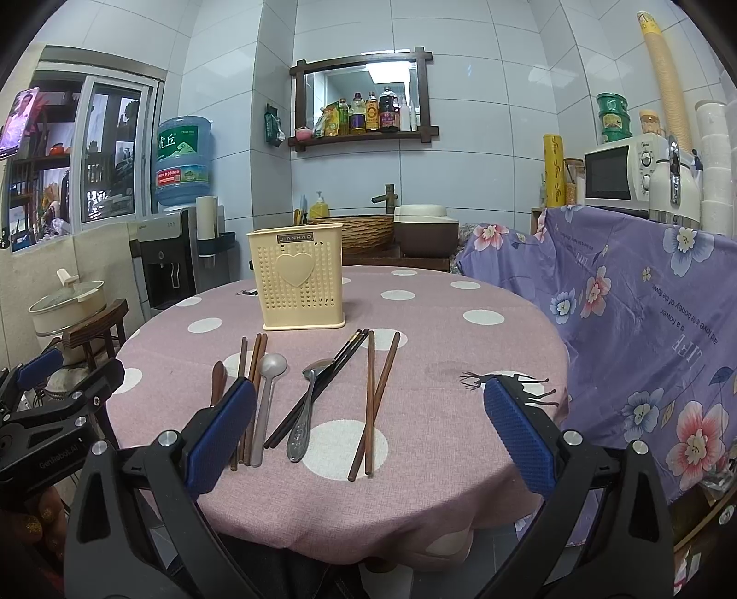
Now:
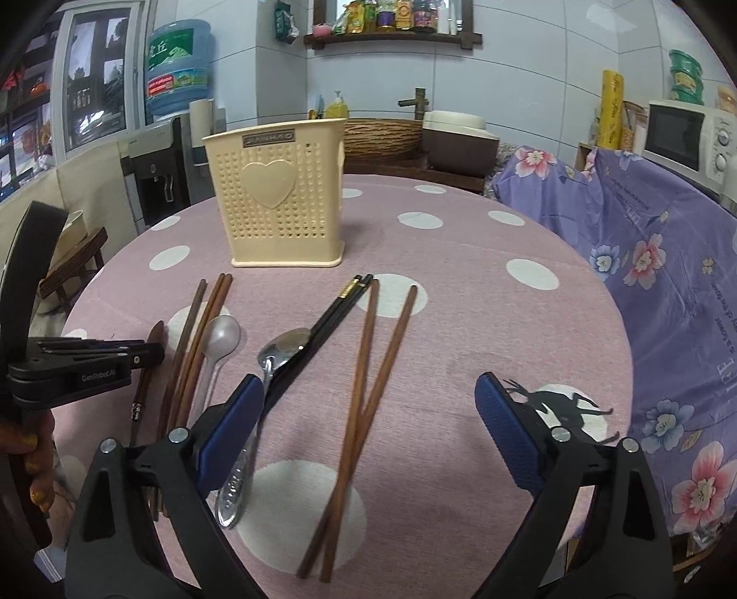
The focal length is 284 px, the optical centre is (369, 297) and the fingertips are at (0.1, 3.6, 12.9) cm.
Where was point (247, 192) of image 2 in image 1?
[279, 275]
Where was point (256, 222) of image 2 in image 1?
[284, 297]
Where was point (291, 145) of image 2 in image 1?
[310, 243]
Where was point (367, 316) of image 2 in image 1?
[369, 350]
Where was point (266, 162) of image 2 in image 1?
[293, 254]
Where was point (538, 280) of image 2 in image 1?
[488, 320]
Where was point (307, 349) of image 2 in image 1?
[333, 368]
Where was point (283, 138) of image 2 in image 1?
[305, 238]
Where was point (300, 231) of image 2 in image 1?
[316, 303]
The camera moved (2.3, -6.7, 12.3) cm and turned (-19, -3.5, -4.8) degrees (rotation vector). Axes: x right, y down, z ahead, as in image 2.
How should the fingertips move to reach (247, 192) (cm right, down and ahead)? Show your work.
Match in image 1: (279, 275)
Lens distortion: too large to triangulate
Depth ≈ 25.2 cm
Right of the camera ≈ -12.2 cm
Down from the camera ≈ -10.5 cm
Offset = (right, down, depth) - fingertips = (-12.2, -10.5, 25.2) - (0.1, 3.6, 12.9) = (-12.3, -14.1, 12.3) cm
Between the fingers? no
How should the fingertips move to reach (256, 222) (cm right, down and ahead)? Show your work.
Match in image 1: (284, 297)
Lens distortion: too large to triangulate
Depth ≈ 27.7 cm
Right of the camera ≈ -12.0 cm
Down from the camera ≈ -7.9 cm
Offset = (right, down, depth) - fingertips = (-12.0, -7.9, 27.7) - (0.1, 3.6, 12.9) = (-12.1, -11.5, 14.8) cm
Between the fingers? no
